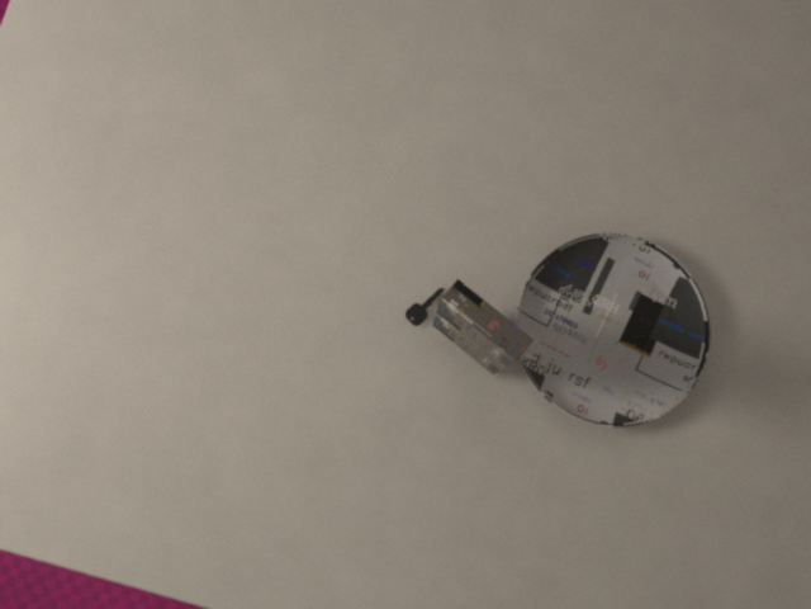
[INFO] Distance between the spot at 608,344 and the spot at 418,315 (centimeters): 19
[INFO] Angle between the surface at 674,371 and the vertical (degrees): 73
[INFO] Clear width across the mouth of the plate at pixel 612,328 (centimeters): 18
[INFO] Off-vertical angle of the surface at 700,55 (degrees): 90
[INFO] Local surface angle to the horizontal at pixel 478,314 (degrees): 0
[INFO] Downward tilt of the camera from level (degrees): 82
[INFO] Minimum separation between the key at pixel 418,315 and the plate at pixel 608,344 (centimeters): 7
